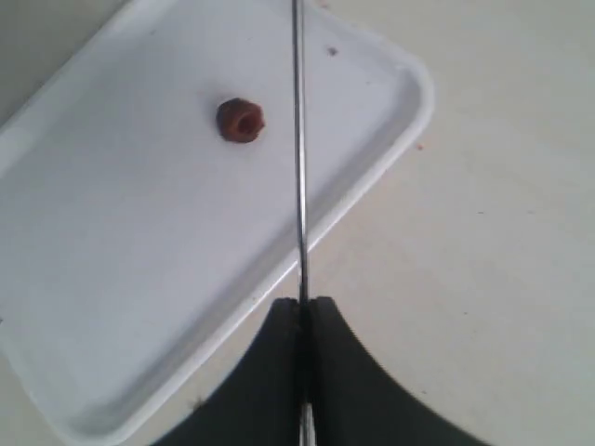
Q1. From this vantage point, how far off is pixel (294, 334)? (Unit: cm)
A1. The camera is 9.7 centimeters from pixel (294, 334).

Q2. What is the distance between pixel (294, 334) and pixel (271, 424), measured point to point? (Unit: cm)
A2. Straight line: 3.1 centimeters.

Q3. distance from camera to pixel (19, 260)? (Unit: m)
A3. Its depth is about 0.265 meters.

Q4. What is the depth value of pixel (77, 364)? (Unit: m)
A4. That's 0.239 meters.

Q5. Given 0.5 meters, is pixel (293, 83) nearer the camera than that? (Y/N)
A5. Y

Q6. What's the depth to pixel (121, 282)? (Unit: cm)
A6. I'd say 24.6 centimeters.

